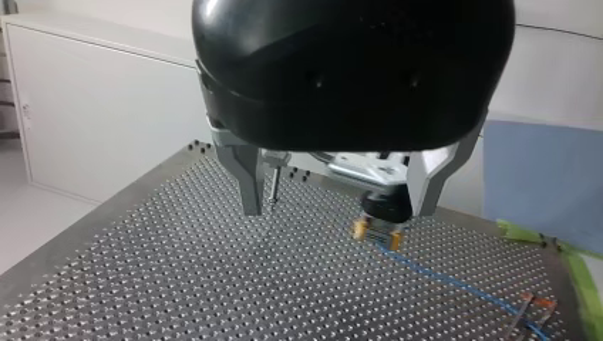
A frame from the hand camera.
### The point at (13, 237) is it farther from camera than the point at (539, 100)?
yes

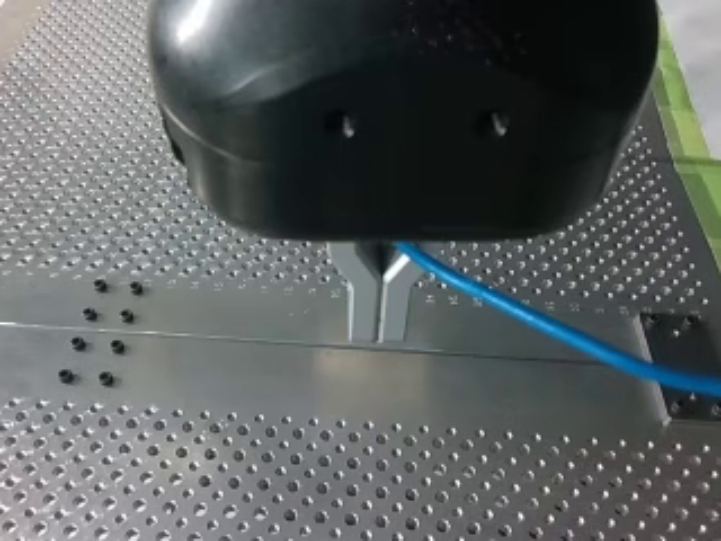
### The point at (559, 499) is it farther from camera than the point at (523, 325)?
no

